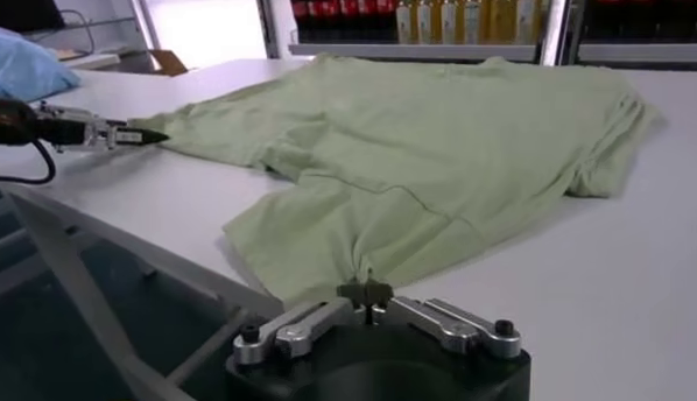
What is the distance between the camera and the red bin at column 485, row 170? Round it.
not in view
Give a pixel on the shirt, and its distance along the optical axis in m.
column 420, row 152, 0.37 meters
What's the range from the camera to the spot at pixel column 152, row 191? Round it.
approx. 0.37 meters
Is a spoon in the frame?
no
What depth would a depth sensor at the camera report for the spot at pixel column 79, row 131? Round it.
approx. 0.42 meters
